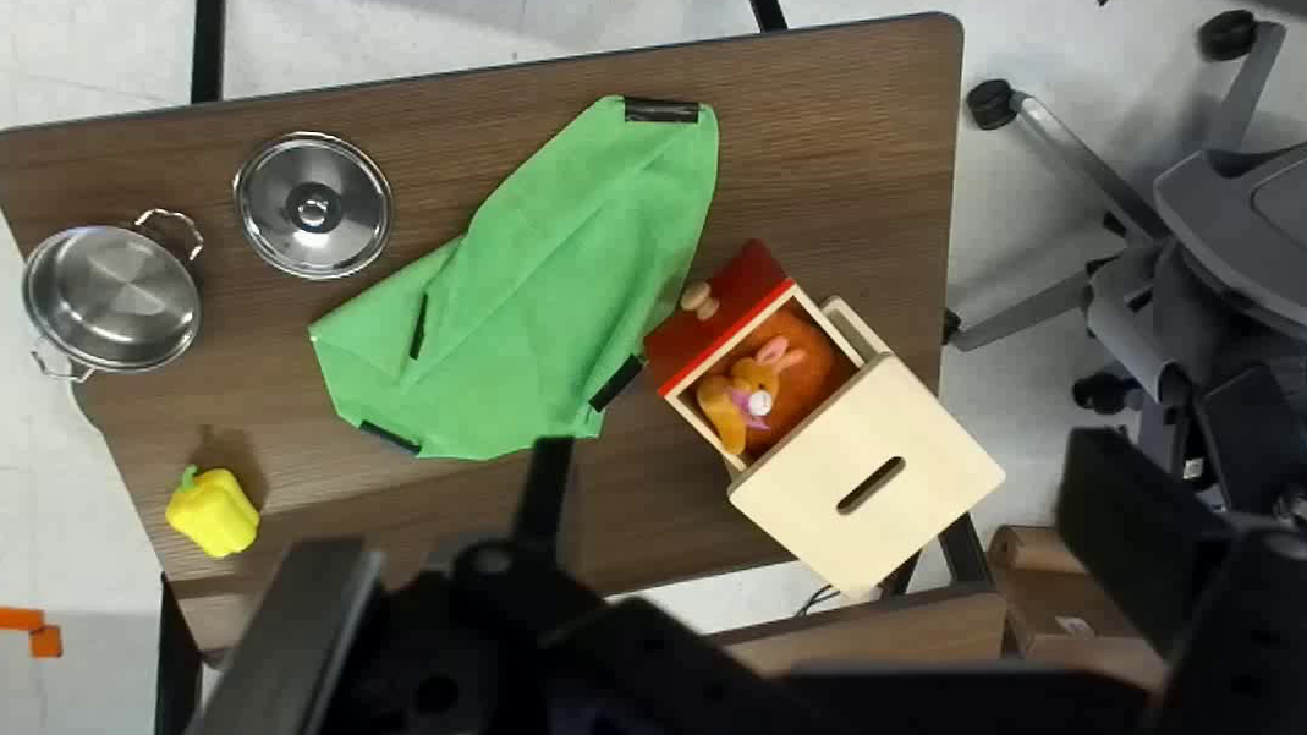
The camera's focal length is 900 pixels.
If the camera pans right, will the round metal lid drift toward the middle of the frame?
no
To drag the round metal lid toward the middle of the image, which side of it do you hold, left or right?
right
